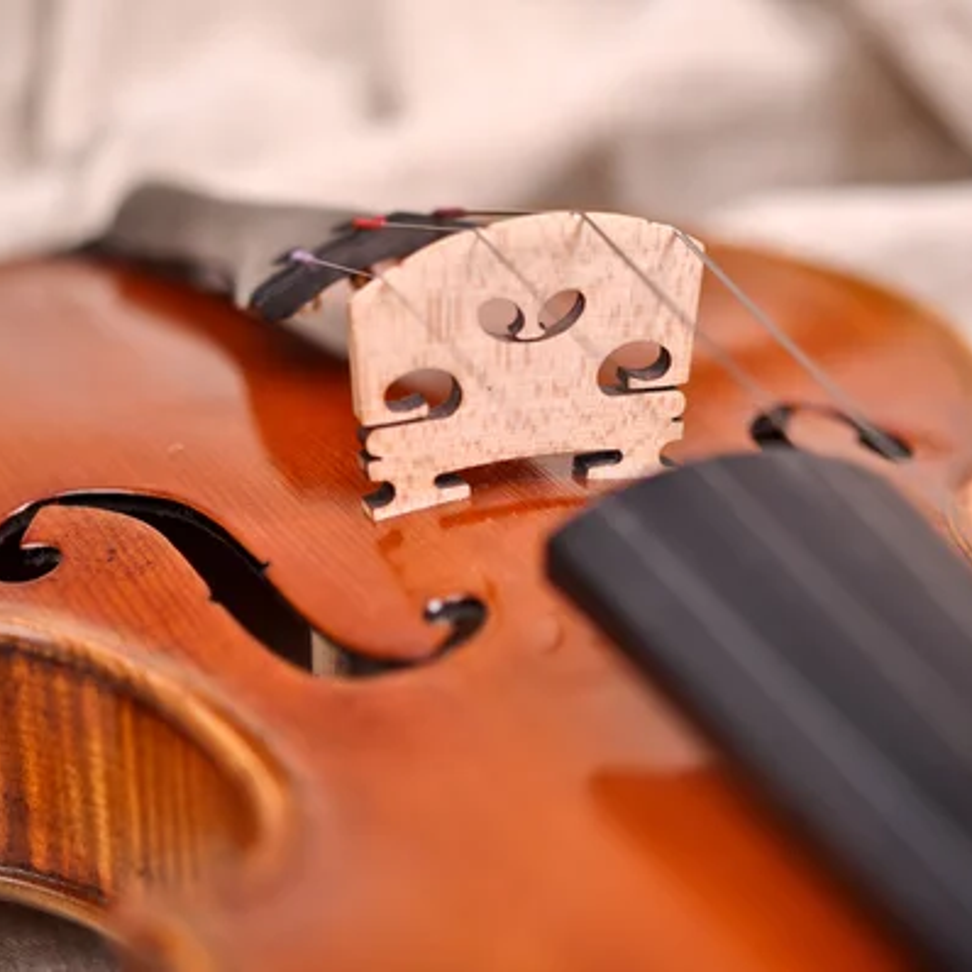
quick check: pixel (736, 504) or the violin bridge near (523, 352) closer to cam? pixel (736, 504)
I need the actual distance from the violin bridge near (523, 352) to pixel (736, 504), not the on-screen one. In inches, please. 1.9 in
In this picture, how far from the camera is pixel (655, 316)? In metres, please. 0.295 m
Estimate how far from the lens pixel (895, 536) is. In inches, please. 10.0 in
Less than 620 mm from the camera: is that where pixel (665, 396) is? yes
